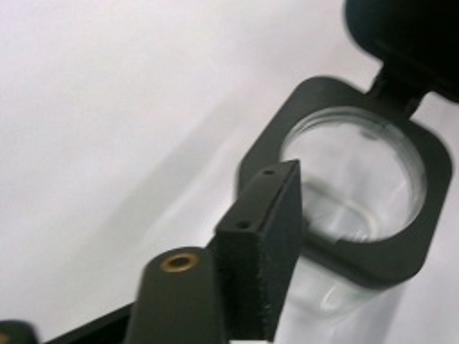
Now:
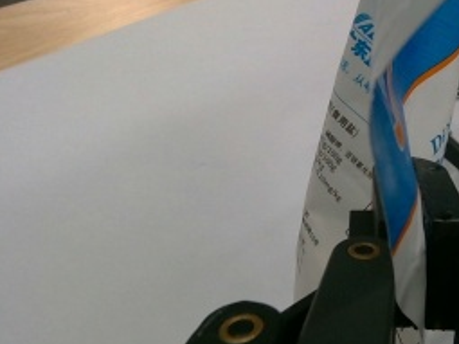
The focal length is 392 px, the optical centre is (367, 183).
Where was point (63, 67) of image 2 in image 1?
out of view
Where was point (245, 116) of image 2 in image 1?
out of view
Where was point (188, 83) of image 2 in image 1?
out of view
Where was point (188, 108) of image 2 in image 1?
out of view
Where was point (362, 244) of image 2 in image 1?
on the gripper
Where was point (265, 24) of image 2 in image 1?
out of view
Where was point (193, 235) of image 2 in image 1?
out of view
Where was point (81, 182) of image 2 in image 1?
out of view
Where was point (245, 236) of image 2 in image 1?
out of view
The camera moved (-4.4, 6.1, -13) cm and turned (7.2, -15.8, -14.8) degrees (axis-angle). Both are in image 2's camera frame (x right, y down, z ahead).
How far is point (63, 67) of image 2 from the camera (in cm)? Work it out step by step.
Match in image 1: out of view, so can't triangulate
Estimated depth: about 31.3 cm
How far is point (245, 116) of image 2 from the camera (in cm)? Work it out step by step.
Match in image 1: out of view, so can't triangulate
Estimated depth: about 33.0 cm
